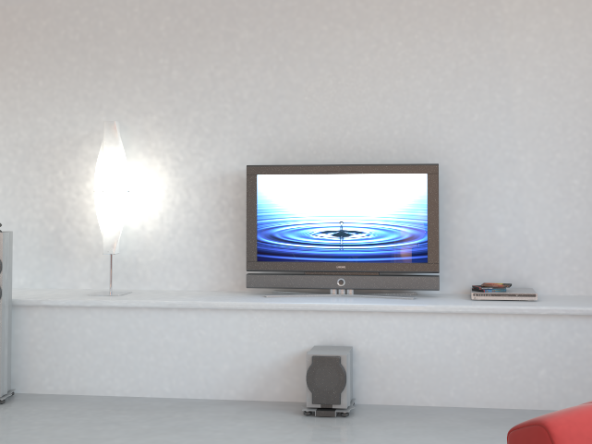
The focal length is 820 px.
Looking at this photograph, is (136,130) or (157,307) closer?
(157,307)

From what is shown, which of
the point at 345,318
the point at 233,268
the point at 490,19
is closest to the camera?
the point at 345,318

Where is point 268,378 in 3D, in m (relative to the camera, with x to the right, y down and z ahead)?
(-0.18, 1.02, 5.48)

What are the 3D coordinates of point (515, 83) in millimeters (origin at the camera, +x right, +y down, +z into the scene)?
(1560, -981, 5693)

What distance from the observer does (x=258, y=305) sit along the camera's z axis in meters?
5.42

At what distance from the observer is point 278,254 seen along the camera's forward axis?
19.1 feet

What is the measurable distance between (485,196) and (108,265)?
9.37ft

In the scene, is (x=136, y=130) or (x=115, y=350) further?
(x=136, y=130)

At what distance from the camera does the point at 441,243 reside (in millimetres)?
5827

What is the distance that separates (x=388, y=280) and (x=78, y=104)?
2.72m

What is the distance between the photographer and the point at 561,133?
18.5ft

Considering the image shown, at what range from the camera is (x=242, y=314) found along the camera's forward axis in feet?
18.0

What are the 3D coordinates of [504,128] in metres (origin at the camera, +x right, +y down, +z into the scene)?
(1.48, -0.66, 5.72)

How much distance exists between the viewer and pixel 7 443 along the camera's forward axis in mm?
4630

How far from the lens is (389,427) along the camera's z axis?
15.8ft

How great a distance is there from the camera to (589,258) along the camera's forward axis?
5.63 meters

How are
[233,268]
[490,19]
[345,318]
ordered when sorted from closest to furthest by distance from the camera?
[345,318] → [490,19] → [233,268]

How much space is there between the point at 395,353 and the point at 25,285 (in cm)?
296

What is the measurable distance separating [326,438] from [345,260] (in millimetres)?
1458

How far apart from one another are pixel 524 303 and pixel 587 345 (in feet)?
1.52

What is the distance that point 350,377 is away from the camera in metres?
5.22

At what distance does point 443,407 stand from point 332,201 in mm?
1565
